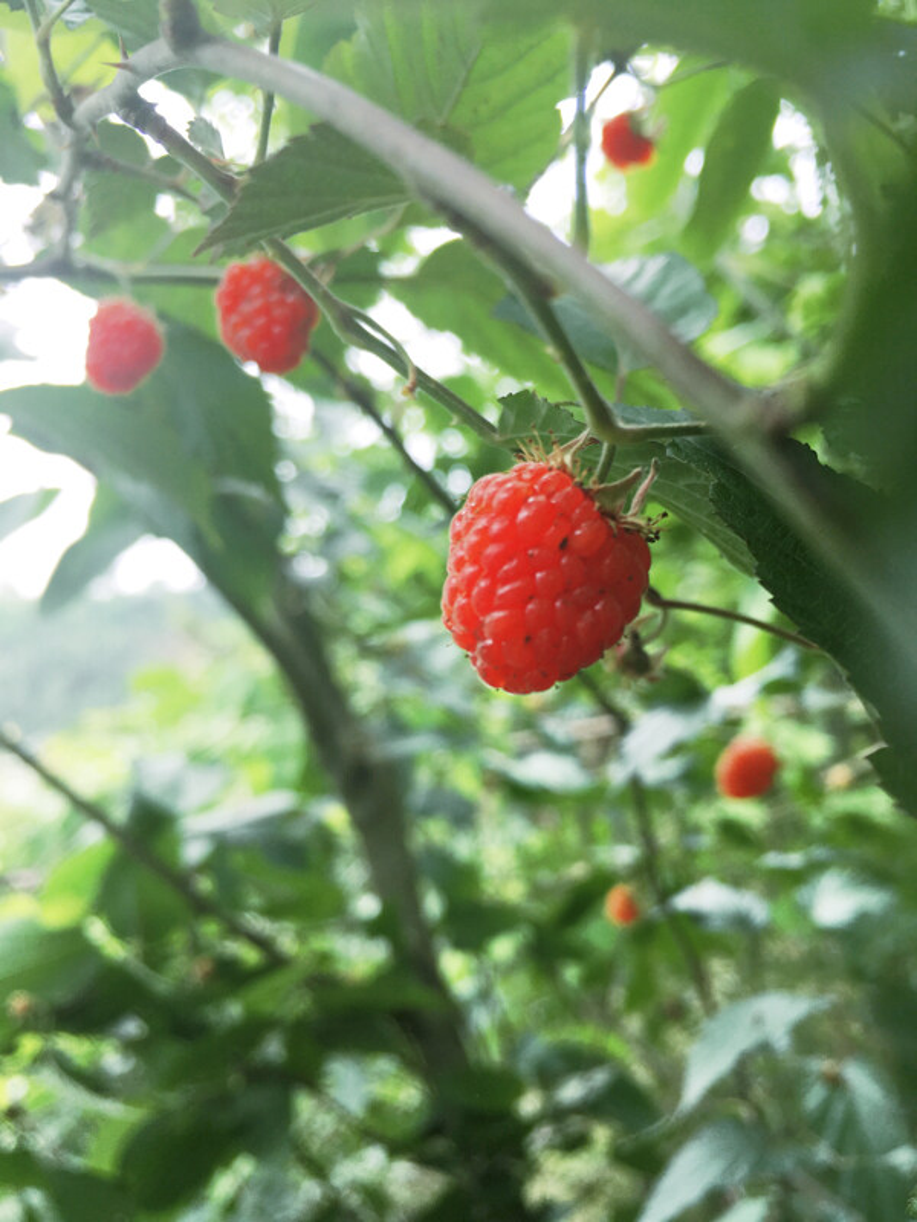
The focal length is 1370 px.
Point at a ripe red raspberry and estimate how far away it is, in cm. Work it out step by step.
Location: (540, 579)
Edges: (534, 689), (543, 463)
Apparent span = sqrt((543 - 534)**2 + (689 - 463)**2) = 226 px
Physical span ~ 1.8 cm
Depth = focal length * physical span / apparent span = 1370 * 1.8 / 226 = 10.9 cm
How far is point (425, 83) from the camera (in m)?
0.120
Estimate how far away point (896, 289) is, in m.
0.074
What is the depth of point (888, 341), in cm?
7.5
